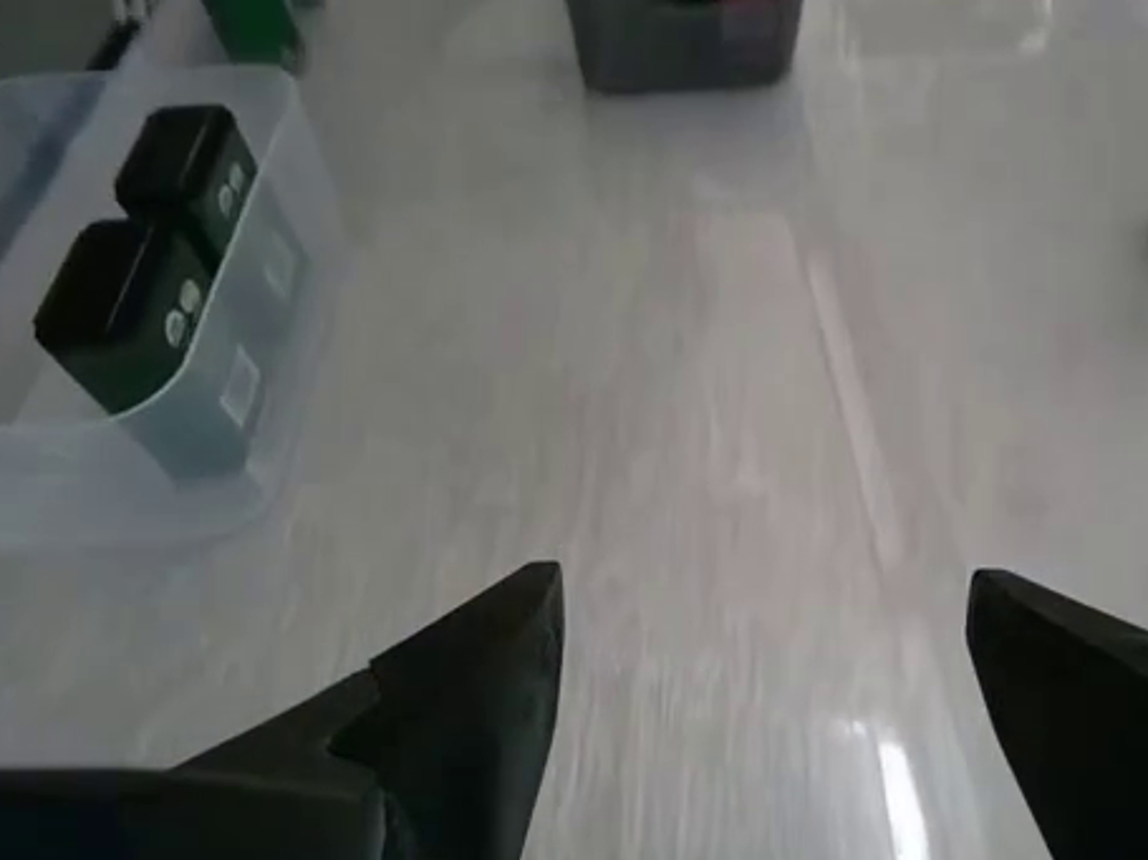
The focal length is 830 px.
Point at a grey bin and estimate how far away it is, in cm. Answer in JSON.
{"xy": [659, 46], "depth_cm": 46.0}
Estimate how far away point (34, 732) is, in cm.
27.4
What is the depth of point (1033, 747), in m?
0.090
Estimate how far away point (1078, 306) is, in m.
0.385
